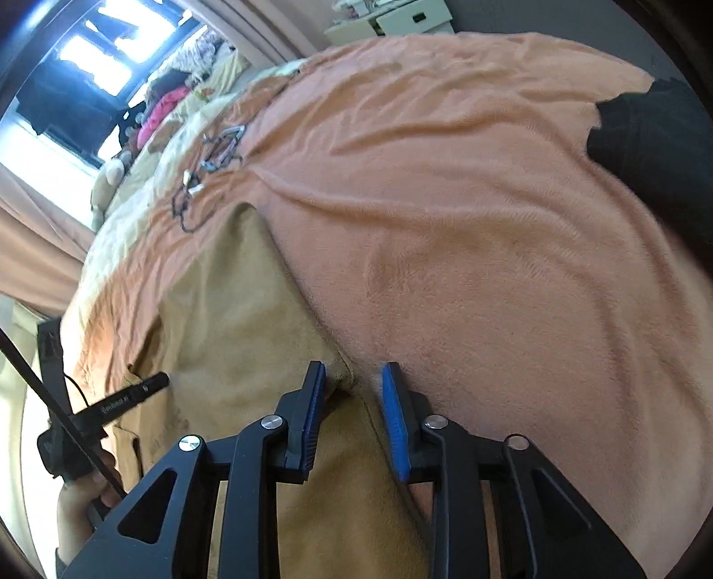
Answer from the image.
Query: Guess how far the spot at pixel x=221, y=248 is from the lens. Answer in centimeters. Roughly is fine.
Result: 20
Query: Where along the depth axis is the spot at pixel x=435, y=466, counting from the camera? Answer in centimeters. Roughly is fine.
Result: 6
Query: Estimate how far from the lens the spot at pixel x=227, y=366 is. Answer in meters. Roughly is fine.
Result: 0.16
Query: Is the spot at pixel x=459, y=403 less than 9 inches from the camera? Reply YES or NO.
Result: YES
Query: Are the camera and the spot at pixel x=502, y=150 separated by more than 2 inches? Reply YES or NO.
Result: YES
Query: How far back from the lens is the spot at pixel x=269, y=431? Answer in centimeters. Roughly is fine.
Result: 7
